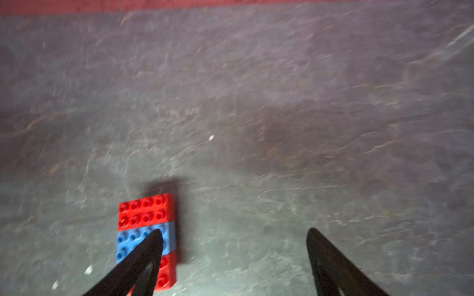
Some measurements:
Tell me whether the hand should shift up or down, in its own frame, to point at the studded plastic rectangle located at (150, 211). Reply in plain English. For pointing at the studded plastic rectangle located at (150, 211), the required vertical shift in the tool frame is down.
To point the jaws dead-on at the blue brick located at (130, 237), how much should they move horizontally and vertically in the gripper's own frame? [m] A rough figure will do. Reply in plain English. To center the blue brick located at (130, 237) on the tool axis, the gripper moves 0.12 meters left and 0.09 meters down.
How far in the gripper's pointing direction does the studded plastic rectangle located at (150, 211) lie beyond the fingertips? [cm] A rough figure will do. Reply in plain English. Moving straight along its axis, the tool tip reaches the level of the studded plastic rectangle located at (150, 211) after 9 centimeters.
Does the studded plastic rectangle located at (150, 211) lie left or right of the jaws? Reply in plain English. Horizontally, the studded plastic rectangle located at (150, 211) is offset from the gripper to the left.
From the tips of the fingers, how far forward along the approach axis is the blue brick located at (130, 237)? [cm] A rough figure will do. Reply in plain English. The axial distance from the jaws to the blue brick located at (130, 237) is 7 centimeters.
